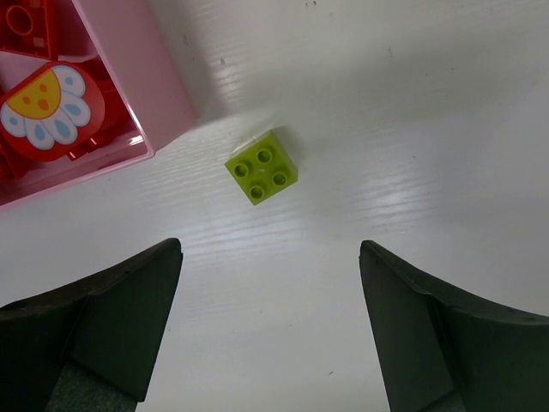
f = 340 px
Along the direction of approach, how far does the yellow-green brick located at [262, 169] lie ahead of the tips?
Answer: 6.0 cm
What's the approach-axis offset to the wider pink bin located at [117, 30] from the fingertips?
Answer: 6.3 cm
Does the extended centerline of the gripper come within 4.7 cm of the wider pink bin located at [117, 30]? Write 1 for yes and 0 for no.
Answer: 0
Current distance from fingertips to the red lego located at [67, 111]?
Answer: 12.4 cm
